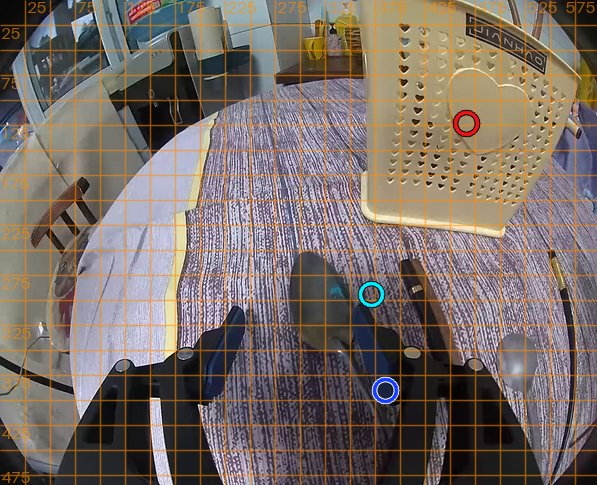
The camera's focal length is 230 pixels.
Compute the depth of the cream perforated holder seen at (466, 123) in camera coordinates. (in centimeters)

8.0 centimeters

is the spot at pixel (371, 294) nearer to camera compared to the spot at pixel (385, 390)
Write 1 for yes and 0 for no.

0

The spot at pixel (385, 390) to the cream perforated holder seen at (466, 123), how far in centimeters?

12.7 centimeters

